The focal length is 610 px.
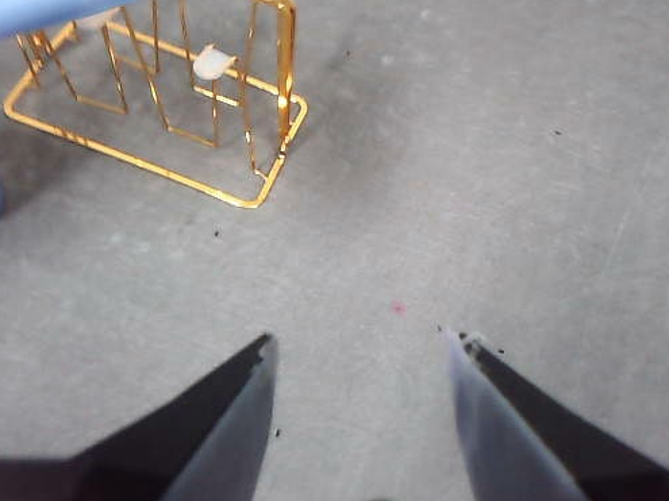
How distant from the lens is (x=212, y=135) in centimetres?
53.5

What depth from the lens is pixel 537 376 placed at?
1.561 feet

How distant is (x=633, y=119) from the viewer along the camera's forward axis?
24.05 inches

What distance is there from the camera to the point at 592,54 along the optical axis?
645 mm

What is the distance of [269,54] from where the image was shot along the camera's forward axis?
1.920ft

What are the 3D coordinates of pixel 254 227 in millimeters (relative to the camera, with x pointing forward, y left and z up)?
(502, 65, 19)

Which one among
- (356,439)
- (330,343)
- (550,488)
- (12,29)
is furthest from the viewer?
(330,343)

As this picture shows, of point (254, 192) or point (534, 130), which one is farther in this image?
point (534, 130)

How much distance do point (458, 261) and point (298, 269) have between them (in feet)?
0.45

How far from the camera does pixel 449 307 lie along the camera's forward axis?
49.3 centimetres

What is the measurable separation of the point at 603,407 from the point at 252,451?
0.43m

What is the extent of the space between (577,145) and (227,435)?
569 mm

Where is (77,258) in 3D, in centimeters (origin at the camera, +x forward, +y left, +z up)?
(47.1, 19.1, -0.6)

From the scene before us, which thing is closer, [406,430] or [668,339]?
[406,430]

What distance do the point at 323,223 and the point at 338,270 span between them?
4.5 centimetres

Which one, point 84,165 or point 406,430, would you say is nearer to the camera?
point 406,430

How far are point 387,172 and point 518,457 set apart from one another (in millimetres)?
463

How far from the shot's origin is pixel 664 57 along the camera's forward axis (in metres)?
0.66

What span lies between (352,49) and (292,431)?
371 mm

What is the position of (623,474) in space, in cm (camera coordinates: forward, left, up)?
(7.1, -3.4, -2.6)

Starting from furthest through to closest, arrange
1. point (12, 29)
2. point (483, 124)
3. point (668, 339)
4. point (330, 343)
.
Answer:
point (483, 124), point (668, 339), point (330, 343), point (12, 29)

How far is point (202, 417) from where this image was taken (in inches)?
3.61

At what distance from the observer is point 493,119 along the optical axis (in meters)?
0.59
